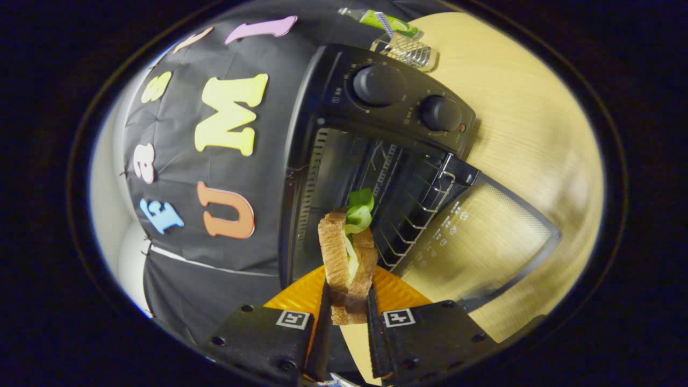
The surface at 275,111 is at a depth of 502 mm.
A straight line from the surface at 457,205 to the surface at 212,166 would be 795 mm long.
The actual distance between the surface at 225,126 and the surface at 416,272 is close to 774 mm.
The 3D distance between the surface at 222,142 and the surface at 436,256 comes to 760 mm.
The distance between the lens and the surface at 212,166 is 531 mm.
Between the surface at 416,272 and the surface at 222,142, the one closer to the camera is the surface at 416,272.
